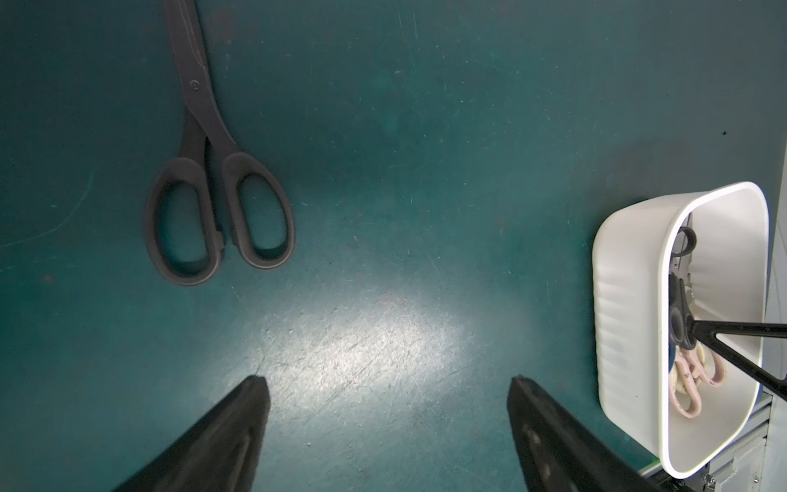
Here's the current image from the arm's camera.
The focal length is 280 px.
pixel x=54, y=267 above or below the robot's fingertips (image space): above
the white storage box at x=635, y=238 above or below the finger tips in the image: above
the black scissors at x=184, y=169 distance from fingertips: 0.147m
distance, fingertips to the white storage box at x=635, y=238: 0.254m
